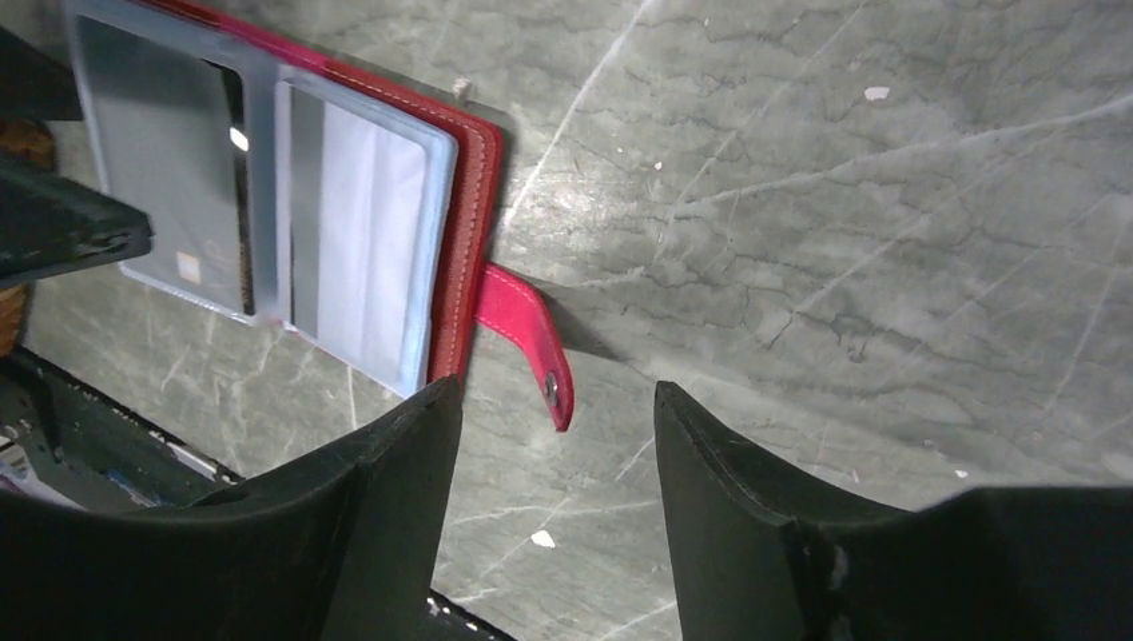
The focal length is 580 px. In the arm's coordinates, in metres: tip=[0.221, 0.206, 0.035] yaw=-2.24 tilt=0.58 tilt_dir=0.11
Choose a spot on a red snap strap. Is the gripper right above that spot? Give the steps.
Red snap strap: pixel (532, 337)
Where the gripper would land: (596, 343)
Error right in the picture ≈ -0.018 m
Error up in the picture ≈ 0.001 m
Picture right, in the arm's axes = (cos(yaw), sin(yaw)) = (cos(-2.24), sin(-2.24)) = (-0.620, -0.784)
Picture up, in the arm's axes = (-sin(yaw), cos(yaw)) = (0.784, -0.620)
Move = error right × picture right + error up × picture up = -0.018 × (-0.620, -0.784) + 0.001 × (0.784, -0.620) = (0.012, 0.013) m
New position = tip + move = (0.221, 0.206) + (0.012, 0.013) = (0.233, 0.219) m
Length of the move = √(0.012² + 0.013²) = 0.018 m
Lined up (within 0.02 m)? 0.018 < 0.02, so yes
